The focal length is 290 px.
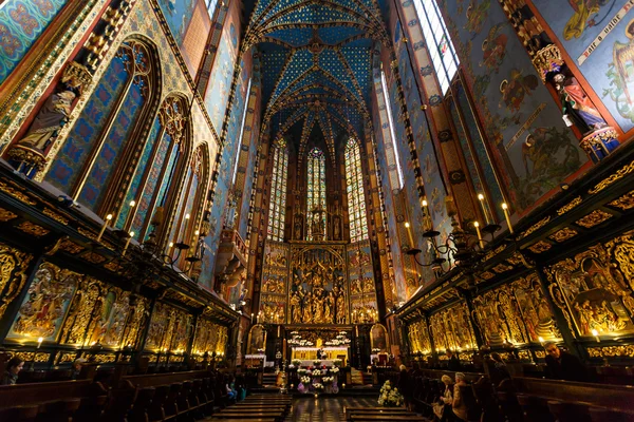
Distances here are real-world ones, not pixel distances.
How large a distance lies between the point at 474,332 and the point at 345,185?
21.7 m

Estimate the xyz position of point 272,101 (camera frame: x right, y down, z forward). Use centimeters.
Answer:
(-387, -943, 2523)

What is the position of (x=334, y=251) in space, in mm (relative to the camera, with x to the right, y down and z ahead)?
(1454, 3392, 24406)

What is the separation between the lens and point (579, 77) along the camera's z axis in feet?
17.1

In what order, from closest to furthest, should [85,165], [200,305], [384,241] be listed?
[85,165] → [200,305] → [384,241]

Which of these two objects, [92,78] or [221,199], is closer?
[92,78]

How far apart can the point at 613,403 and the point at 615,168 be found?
272 centimetres

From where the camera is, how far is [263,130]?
25875 millimetres

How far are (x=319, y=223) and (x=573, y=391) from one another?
2302 centimetres

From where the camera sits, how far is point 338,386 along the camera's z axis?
13.8m

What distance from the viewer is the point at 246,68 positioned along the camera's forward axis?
69.4 ft

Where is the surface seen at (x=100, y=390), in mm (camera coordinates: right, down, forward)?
(-2949, 2459, 3994)

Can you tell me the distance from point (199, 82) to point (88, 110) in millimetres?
6860

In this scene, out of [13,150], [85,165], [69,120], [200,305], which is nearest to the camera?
[13,150]

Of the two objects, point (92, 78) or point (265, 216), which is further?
point (265, 216)

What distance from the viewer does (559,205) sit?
4602mm

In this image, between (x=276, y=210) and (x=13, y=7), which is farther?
(x=276, y=210)

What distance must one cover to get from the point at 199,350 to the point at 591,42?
48.6ft

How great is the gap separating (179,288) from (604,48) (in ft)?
36.3

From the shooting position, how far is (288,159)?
101ft

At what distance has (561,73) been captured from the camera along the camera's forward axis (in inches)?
215

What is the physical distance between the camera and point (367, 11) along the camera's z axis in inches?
741

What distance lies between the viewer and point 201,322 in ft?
40.4
